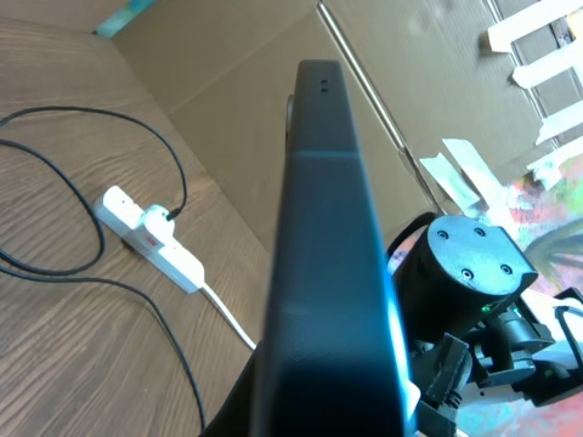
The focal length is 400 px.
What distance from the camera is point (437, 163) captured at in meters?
0.97

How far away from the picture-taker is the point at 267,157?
0.99 meters

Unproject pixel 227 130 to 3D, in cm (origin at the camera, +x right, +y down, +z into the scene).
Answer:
(-15.8, -21.7, 97.3)

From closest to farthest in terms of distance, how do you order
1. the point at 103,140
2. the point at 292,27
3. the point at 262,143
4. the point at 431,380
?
the point at 431,380, the point at 103,140, the point at 292,27, the point at 262,143

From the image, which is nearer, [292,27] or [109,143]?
[109,143]

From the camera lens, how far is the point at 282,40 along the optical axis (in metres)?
0.90

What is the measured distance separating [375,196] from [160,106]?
0.58 m

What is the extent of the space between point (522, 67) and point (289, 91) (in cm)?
52.9

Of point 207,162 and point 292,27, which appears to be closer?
point 292,27

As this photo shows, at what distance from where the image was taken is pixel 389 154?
0.97 m

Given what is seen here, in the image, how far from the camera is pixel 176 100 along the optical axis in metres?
0.96

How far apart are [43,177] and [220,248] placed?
1.293ft

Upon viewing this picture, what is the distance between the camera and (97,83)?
2.468 feet

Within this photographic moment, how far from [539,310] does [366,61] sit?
71.0 cm

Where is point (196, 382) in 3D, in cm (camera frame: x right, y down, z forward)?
(-13.0, 22.5, 53.5)

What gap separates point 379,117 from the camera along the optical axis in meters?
0.94

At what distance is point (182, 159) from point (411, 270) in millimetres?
780

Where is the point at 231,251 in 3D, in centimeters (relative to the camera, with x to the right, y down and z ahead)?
(-13.2, 7.3, 86.3)

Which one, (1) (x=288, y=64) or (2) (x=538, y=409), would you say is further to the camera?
(2) (x=538, y=409)

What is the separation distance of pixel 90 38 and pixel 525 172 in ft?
3.44

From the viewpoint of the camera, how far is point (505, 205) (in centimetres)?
100.9

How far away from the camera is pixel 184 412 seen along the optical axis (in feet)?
1.60

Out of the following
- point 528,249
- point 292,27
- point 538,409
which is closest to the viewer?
point 292,27
